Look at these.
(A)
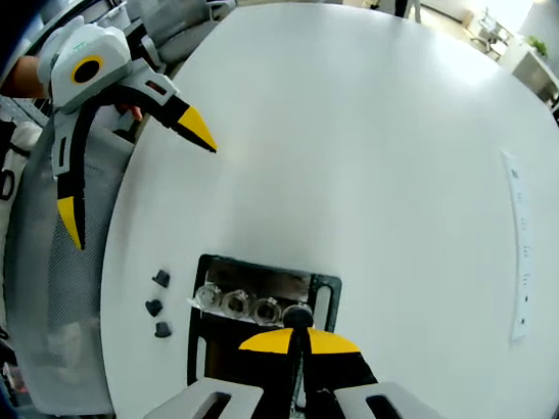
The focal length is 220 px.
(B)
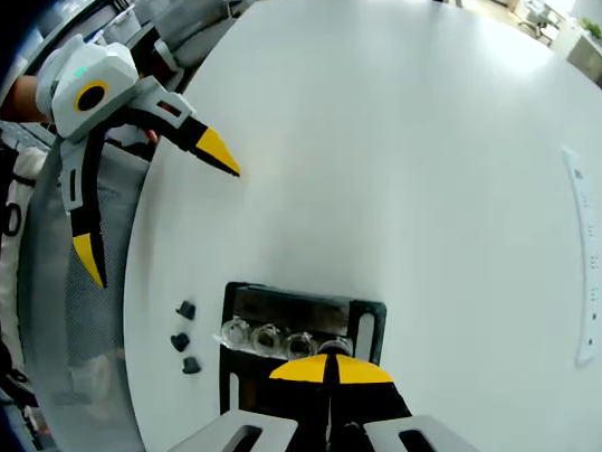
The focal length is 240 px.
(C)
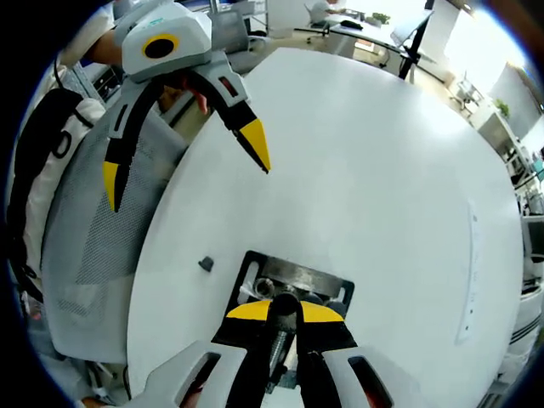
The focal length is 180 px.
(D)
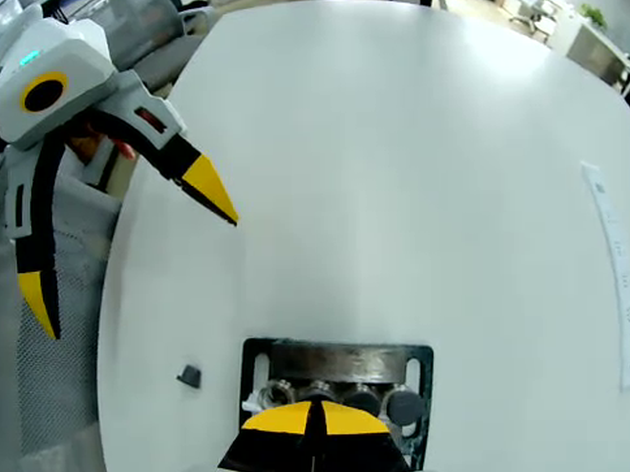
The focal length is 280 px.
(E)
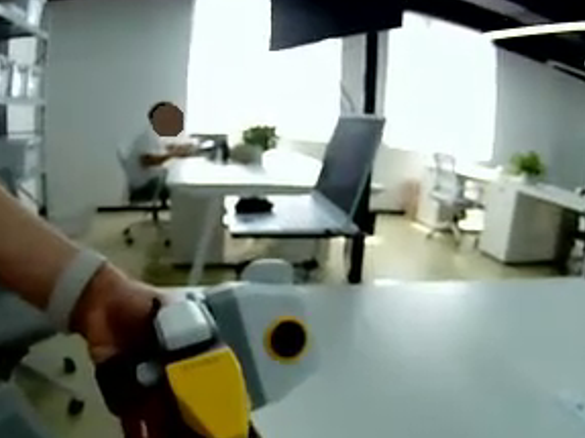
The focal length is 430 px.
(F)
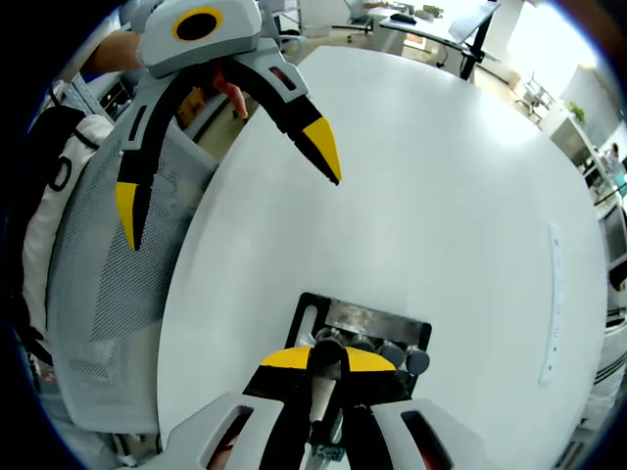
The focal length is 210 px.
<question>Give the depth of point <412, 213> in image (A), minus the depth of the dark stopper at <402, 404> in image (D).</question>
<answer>0.085 metres</answer>
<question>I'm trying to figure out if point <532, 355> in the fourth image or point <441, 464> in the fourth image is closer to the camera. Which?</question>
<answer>point <441, 464> in the fourth image</answer>
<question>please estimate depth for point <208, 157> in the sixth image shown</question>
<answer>0.242 metres</answer>
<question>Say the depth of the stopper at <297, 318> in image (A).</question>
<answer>0.121 metres</answer>
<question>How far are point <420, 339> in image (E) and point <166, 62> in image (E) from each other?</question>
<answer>4.121 metres</answer>
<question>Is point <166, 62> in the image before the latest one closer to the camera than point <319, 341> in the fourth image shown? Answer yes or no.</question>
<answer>no</answer>
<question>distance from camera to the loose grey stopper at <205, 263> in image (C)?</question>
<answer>0.198 metres</answer>
